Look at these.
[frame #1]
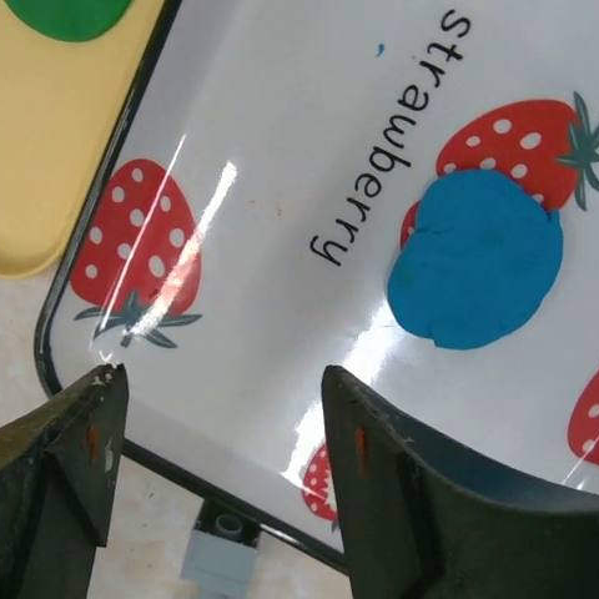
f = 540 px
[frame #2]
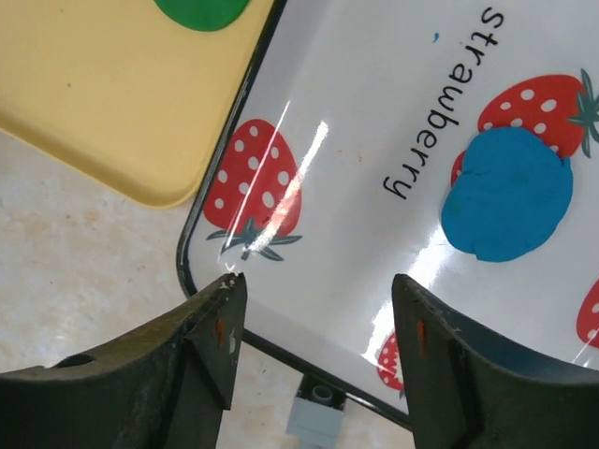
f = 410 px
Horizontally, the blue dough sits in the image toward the right.
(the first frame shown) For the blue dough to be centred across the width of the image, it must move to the left.
